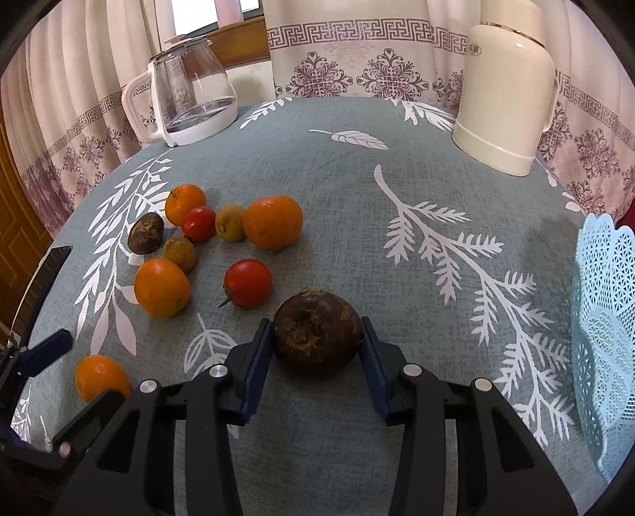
In this picture, how far from the camera is pixel [392, 436]?
Answer:
0.088m
Check whether the camera can see a round table. Answer yes or no.
Answer:
Yes
What distance separates pixel [333, 316] from the camera?
Answer:
0.102m
distance from pixel [313, 461] to the dark brown fruit at [318, 332]? Write can't see it for anything that's not in the picture.
Answer:
0.064m
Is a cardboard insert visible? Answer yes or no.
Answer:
No
